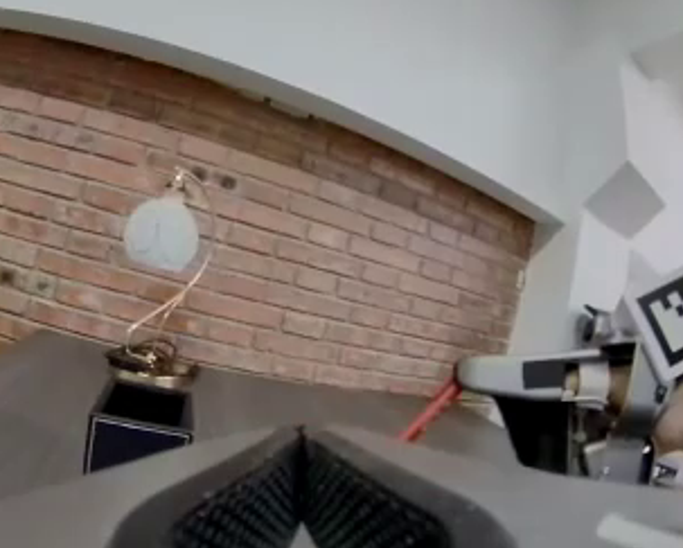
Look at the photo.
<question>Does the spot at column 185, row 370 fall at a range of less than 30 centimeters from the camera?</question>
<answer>no</answer>
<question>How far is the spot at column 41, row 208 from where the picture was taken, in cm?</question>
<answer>58 centimeters</answer>
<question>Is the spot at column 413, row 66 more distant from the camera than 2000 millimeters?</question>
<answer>no</answer>
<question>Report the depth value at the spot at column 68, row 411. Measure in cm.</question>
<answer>36 centimeters</answer>
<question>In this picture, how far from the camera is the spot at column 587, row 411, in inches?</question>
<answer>9 inches</answer>
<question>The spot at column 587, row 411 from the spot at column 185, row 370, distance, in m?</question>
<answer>0.63 meters</answer>
